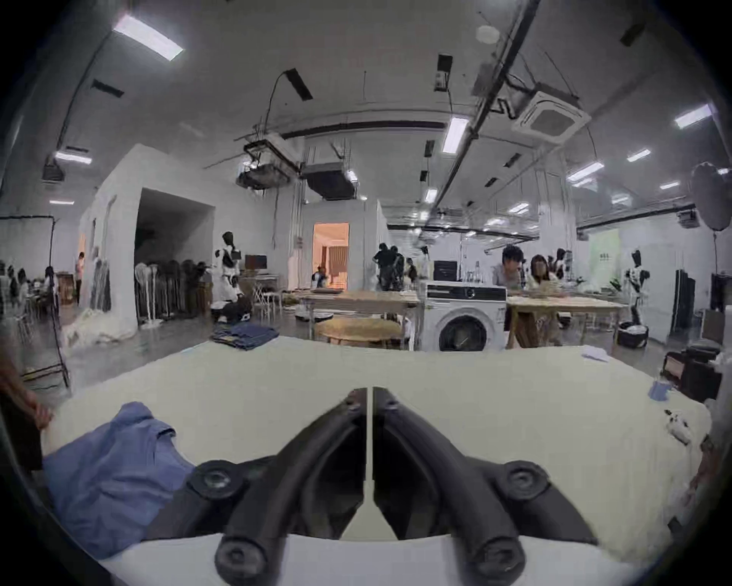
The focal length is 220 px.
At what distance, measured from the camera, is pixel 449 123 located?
8.830 ft

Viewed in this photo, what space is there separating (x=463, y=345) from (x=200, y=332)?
3.437 m

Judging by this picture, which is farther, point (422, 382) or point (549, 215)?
point (549, 215)

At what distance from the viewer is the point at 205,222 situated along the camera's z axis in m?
3.913

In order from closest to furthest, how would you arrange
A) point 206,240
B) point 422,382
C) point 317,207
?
point 422,382
point 206,240
point 317,207

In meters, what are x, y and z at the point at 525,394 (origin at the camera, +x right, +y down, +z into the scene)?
(0.474, 0.300, 0.489)

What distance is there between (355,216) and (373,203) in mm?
699

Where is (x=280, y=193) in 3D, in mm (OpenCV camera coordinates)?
(-2554, -2963, 5707)

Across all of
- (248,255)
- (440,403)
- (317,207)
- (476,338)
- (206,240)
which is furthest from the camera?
(317,207)

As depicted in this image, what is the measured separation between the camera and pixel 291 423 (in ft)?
1.333

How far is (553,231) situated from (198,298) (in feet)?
30.531

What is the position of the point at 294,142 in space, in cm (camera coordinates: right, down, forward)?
(-209.8, -445.1, 515.8)

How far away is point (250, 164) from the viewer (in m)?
4.491

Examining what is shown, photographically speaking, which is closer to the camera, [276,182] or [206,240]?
[206,240]

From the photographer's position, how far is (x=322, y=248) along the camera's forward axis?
21.655 ft

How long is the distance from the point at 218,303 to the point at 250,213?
309.4 centimetres

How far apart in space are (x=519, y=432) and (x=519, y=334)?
191.6cm

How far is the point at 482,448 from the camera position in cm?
32.2

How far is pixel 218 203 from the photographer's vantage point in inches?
155.57

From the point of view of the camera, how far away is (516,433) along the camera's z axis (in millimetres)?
341

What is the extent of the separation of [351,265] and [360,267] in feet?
0.970

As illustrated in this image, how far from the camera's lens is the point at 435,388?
0.594 meters

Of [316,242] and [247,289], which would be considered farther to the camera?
[316,242]
